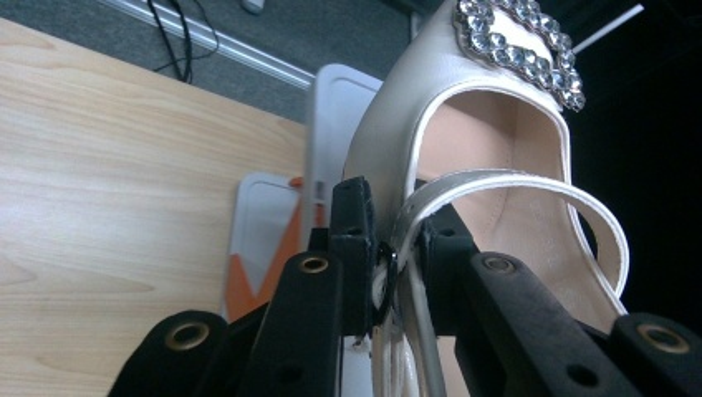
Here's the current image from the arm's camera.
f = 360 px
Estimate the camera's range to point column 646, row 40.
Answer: 1155 millimeters or so.
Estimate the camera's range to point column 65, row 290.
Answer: 247 millimeters or so.
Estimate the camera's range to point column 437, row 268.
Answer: 79 millimeters or so.
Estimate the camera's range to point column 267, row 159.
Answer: 369 millimeters or so.
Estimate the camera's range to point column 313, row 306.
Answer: 61 millimeters or so.
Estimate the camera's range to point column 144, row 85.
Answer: 330 millimeters or so.
